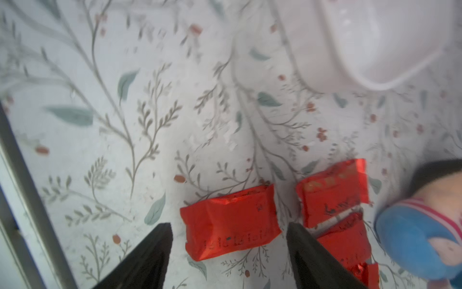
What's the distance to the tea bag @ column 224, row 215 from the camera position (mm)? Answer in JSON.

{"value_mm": 155}

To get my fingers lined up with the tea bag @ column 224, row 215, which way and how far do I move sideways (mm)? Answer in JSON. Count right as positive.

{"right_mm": -5}

